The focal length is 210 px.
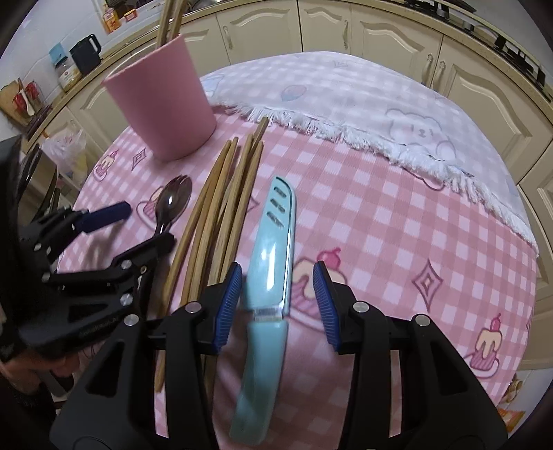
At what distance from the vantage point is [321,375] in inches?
3.72

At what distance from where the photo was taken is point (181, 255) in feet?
0.456

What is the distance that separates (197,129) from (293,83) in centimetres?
12.8

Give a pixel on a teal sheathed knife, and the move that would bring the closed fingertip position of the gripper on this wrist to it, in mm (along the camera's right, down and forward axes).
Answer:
(272,249), offset (-5, -14, 2)

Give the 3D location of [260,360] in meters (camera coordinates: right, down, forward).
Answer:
(-0.010, 0.083, 0.099)

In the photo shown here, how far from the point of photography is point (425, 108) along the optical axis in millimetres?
179

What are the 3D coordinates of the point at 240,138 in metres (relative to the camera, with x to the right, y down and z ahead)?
(-0.036, -0.070, 0.189)

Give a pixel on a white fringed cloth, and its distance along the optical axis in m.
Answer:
(380, 114), 0.179 m

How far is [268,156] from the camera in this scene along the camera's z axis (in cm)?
17.3

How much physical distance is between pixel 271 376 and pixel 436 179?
7.33 inches

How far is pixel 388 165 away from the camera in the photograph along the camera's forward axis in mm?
153

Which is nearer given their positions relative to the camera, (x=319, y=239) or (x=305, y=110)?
(x=319, y=239)

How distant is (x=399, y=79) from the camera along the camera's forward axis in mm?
211

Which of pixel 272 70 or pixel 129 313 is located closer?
pixel 129 313

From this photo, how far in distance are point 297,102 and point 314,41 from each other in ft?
3.267

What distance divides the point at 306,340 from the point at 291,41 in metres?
1.283

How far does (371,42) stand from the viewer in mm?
543

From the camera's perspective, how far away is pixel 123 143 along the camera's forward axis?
0.231m
